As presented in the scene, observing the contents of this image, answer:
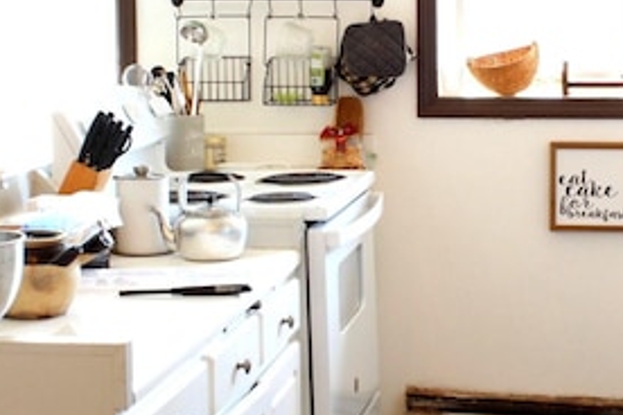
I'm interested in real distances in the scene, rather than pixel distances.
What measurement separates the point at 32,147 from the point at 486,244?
1458 mm

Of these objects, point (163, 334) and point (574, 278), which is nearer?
point (163, 334)

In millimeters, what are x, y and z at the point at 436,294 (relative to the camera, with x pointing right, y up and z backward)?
(379, -263, -4646)

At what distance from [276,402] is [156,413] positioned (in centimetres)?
85

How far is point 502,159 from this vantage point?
4.56m

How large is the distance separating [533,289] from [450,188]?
396 millimetres

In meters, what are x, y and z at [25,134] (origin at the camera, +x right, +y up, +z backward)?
(-0.88, 0.23, -4.87)

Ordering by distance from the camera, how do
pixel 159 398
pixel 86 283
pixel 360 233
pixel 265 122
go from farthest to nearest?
1. pixel 265 122
2. pixel 360 233
3. pixel 86 283
4. pixel 159 398

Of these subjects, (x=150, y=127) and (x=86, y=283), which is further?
(x=150, y=127)

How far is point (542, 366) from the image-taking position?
461 cm

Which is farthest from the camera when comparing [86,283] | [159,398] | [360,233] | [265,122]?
[265,122]

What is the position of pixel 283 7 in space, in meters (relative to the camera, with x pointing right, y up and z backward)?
(-0.08, 0.60, -4.62)

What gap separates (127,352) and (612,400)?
2.45 m

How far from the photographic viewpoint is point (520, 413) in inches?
181

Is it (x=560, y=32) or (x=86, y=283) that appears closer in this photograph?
(x=86, y=283)

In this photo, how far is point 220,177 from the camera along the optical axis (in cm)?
419

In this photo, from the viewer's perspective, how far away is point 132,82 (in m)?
3.99

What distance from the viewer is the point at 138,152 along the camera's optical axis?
3.97m

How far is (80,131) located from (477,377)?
5.42 feet

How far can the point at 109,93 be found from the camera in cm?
399

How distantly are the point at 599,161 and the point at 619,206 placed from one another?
0.48 ft

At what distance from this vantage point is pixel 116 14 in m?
4.71

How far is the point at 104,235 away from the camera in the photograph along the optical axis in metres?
3.01
